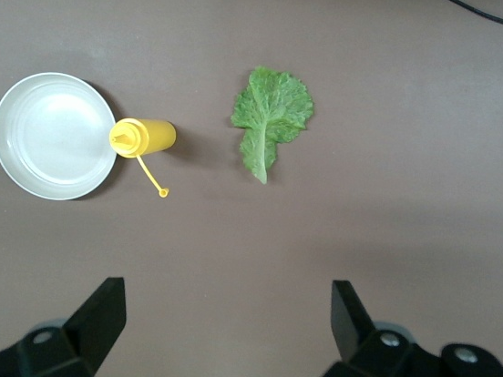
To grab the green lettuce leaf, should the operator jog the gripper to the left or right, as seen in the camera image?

Right.

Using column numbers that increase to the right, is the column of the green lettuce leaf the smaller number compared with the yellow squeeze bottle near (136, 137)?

No.

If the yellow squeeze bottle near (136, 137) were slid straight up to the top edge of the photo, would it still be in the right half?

No.

